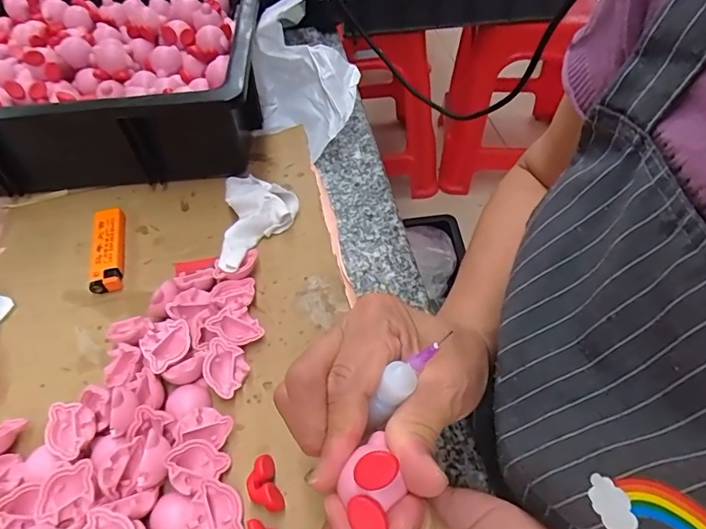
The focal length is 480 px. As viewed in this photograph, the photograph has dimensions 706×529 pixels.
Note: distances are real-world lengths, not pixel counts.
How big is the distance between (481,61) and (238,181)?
1098 millimetres

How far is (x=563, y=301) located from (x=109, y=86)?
0.452 metres

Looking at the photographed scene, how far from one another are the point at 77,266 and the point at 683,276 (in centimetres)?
40.9

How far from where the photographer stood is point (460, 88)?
1463mm

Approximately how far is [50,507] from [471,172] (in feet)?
4.472

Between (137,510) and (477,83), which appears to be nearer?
(137,510)

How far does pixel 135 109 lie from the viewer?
0.367 meters

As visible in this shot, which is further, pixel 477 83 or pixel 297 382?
pixel 477 83

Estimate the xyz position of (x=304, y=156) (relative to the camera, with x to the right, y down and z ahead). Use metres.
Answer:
(-0.048, -0.106, 0.474)

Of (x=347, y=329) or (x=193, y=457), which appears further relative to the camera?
(x=193, y=457)

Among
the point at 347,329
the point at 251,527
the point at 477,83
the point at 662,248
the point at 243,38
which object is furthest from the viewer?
the point at 477,83

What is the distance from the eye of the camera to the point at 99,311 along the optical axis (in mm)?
366

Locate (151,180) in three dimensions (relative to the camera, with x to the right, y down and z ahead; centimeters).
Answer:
(-18.8, -7.8, 45.0)

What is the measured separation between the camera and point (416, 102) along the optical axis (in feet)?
4.503

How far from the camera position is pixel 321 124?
47.6 centimetres

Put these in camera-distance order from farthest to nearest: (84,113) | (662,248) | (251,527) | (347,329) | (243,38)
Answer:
1. (243,38)
2. (84,113)
3. (251,527)
4. (347,329)
5. (662,248)

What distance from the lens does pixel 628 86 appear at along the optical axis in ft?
0.691

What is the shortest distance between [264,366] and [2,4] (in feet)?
1.840

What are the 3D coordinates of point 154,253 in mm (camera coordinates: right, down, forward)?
(-164, -9, 401)

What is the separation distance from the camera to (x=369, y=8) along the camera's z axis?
97.2 cm

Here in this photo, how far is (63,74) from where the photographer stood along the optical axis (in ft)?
1.552

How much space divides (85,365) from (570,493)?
31.1 cm

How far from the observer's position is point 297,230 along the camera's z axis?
16.12 inches
